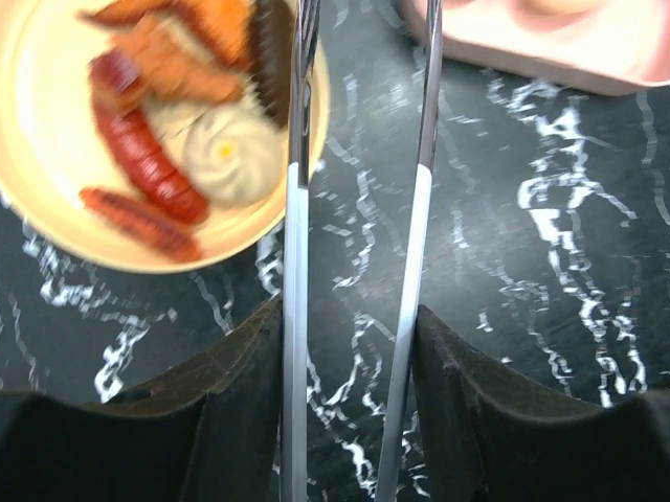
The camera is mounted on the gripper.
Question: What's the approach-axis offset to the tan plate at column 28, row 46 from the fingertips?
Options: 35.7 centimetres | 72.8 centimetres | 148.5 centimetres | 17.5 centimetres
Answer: 17.5 centimetres

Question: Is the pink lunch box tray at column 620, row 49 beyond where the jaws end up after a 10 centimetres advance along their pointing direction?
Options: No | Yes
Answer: Yes

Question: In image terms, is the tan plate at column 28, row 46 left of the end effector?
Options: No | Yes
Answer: Yes

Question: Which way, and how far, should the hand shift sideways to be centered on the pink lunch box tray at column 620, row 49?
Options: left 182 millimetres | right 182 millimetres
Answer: right 182 millimetres

